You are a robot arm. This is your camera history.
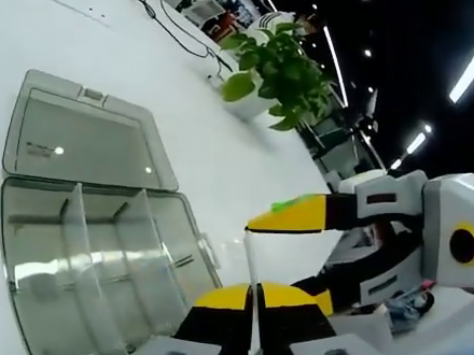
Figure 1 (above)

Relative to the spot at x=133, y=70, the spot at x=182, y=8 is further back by 1.793 m.
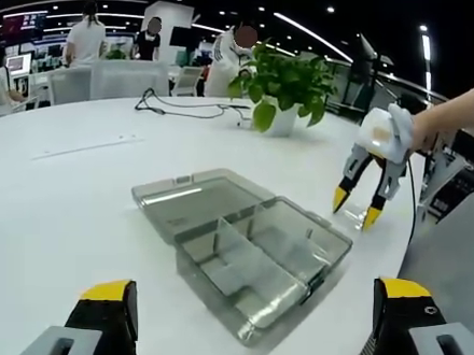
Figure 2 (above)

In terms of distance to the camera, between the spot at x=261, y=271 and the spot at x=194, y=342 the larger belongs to the spot at x=261, y=271.
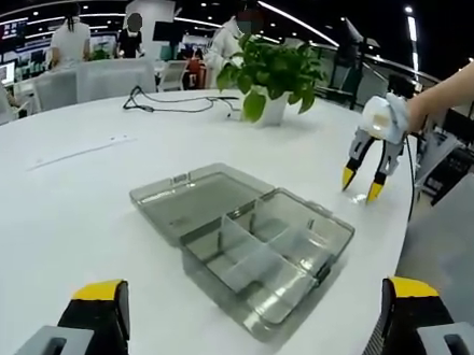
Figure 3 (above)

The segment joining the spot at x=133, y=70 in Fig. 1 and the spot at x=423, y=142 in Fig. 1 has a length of 4.955 m.
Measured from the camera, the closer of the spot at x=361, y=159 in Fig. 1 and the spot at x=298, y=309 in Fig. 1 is the spot at x=298, y=309 in Fig. 1.
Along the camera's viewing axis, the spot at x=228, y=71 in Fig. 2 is 1.568 m out.
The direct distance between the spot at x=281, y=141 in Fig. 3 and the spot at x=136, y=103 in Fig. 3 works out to 0.585 m.
